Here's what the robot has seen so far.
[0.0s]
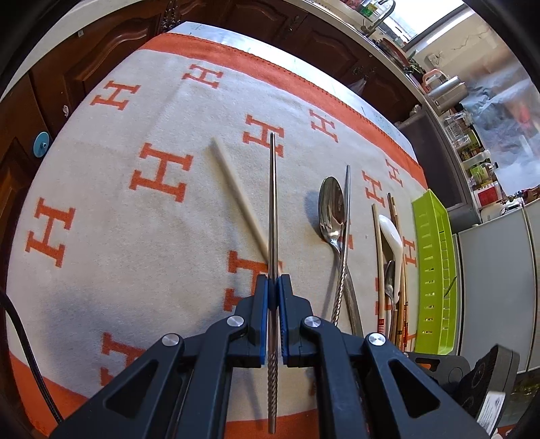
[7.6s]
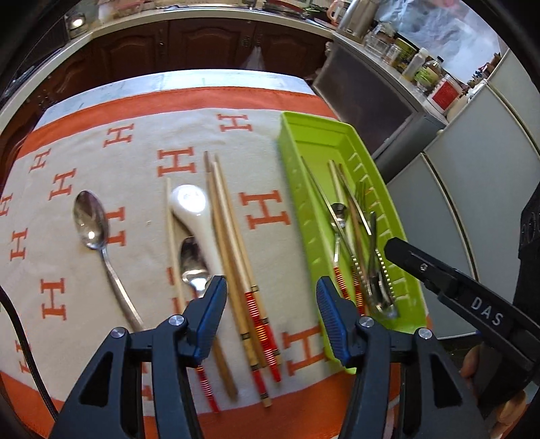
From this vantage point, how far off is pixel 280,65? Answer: 79.4cm, roughly.
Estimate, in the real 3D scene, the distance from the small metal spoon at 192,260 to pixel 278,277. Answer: Best guess: 8.4cm.
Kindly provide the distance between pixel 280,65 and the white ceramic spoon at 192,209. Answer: Just about 100.8cm.
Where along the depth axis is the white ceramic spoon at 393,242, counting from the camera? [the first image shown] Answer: That's 23.5cm.
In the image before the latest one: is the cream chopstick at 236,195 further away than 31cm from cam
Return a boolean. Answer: False
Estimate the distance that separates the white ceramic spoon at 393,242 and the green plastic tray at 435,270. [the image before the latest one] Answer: I'd say 12.3cm.
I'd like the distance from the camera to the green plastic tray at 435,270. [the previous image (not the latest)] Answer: It's about 25.3cm away.
